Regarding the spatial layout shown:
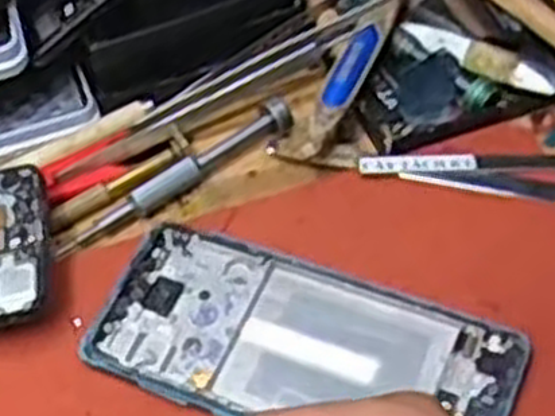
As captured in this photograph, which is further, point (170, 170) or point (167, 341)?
point (170, 170)

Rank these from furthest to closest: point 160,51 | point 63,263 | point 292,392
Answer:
point 160,51 > point 63,263 > point 292,392

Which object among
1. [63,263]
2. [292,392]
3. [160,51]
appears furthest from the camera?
[160,51]

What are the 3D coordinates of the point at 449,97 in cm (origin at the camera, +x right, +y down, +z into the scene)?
(7.4, -4.8, 46.8)

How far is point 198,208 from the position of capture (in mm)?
455

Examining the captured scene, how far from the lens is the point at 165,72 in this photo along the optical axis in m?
0.485

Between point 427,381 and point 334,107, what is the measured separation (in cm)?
12.5

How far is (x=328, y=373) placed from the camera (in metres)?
0.397

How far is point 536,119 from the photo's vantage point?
475mm

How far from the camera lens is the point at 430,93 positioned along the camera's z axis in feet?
1.546

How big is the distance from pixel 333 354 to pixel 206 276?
2.42 inches

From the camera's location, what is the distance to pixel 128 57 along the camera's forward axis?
1.584ft

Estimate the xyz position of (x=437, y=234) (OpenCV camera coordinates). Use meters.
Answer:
(0.065, 0.011, 0.435)

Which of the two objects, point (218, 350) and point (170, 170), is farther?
point (170, 170)

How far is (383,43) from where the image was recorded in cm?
47.6

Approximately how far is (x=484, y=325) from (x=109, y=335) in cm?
14.4

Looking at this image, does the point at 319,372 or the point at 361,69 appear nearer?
the point at 319,372

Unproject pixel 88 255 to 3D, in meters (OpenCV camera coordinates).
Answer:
(-0.080, 0.020, 0.441)

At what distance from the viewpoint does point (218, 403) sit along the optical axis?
0.386 metres

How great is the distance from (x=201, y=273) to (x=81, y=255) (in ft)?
0.180

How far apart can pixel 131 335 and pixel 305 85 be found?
153mm

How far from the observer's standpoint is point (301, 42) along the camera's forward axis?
0.469 m

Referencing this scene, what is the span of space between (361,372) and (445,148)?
0.115 meters
